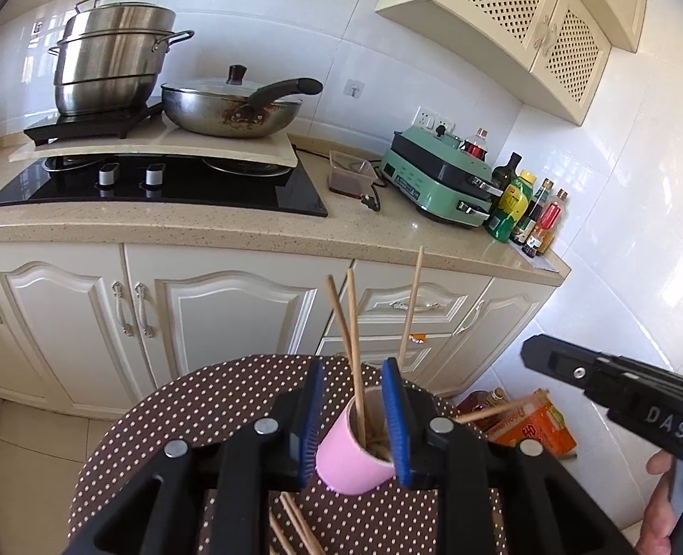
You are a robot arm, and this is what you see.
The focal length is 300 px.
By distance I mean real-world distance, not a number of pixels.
Euclidean distance pixel [300, 526] to pixel [295, 242] ... 15 in
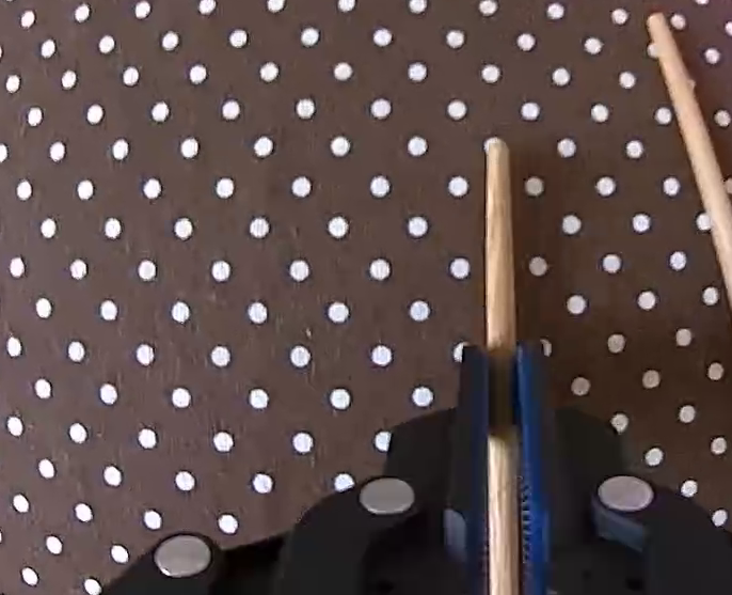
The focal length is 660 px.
Euclidean distance pixel [422, 484] to pixel [663, 416] ... 3 in
